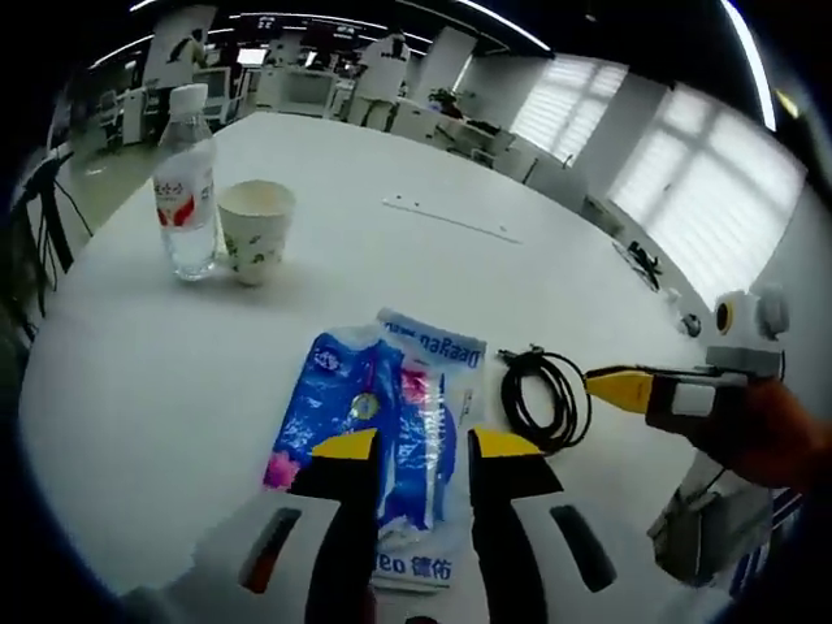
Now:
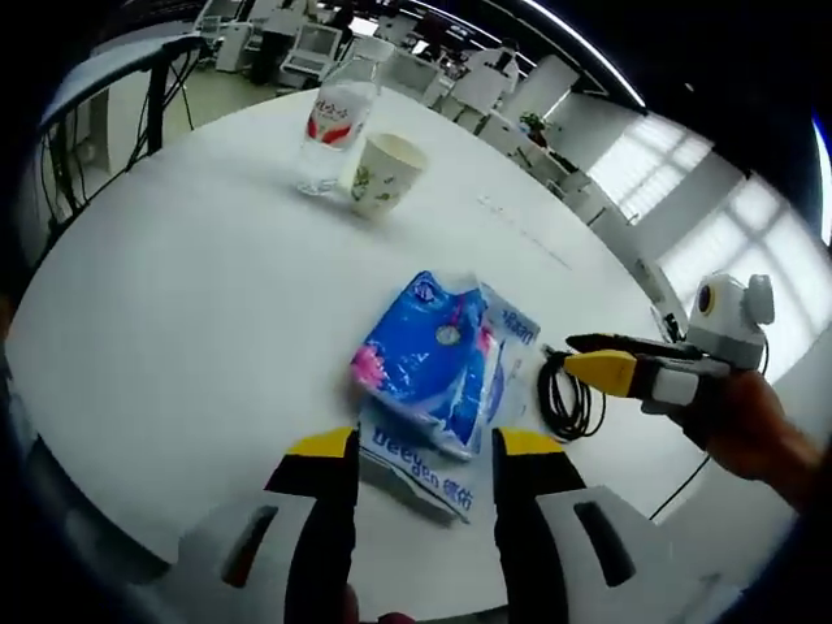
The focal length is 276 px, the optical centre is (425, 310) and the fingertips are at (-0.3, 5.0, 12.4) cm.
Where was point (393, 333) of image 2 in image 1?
[304, 424]
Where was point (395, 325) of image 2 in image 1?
[304, 413]
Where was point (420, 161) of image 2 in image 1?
[285, 202]
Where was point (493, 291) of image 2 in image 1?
[415, 322]
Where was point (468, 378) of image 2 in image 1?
[401, 452]
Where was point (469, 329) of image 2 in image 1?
[385, 395]
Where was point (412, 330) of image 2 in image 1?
[325, 413]
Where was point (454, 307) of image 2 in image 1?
[367, 365]
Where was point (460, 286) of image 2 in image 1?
[367, 338]
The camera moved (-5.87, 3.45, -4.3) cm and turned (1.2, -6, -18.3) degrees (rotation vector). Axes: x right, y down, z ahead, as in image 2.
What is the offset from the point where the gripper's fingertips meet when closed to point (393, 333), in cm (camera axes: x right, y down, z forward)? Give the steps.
Match in image 1: (304, 424)
Lens distortion: too large to triangulate
Estimated depth: about 20.1 cm
Right of the camera = (x - centre x) * depth / focal length = (393 - 425) * 20.1 / 276 = -2.3 cm
Down from the camera = (y - centre y) * depth / focal length = (333 - 310) * 20.1 / 276 = 1.7 cm
From the fingertips = (right, down, depth) - fingertips = (-2.3, 1.7, 20.1) - (-0.3, 5.0, 12.4) = (-2.0, -3.3, 7.7) cm
Between the fingers? no
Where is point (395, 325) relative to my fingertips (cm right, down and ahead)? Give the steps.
Match in image 1: (304, 413)
Lens distortion: too large to triangulate
Estimated depth: about 20.6 cm
Right of the camera = (x - centre x) * depth / focal length = (395 - 425) * 20.6 / 276 = -2.2 cm
Down from the camera = (y - centre y) * depth / focal length = (325 - 310) * 20.6 / 276 = 1.1 cm
From the fingertips = (right, down, depth) - fingertips = (-2.2, 1.1, 20.6) - (-0.3, 5.0, 12.4) = (-1.9, -3.9, 8.2) cm
Between the fingers? no
